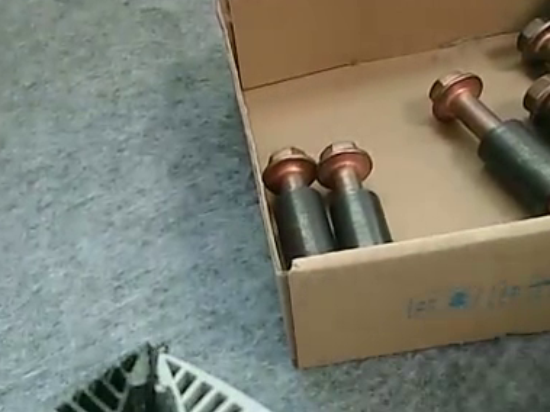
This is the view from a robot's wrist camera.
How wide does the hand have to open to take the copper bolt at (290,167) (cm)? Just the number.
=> 1.9
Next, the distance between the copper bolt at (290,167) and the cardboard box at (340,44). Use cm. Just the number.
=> 7.8
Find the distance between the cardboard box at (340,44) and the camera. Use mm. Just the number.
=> 285
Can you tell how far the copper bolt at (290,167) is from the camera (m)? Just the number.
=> 0.243
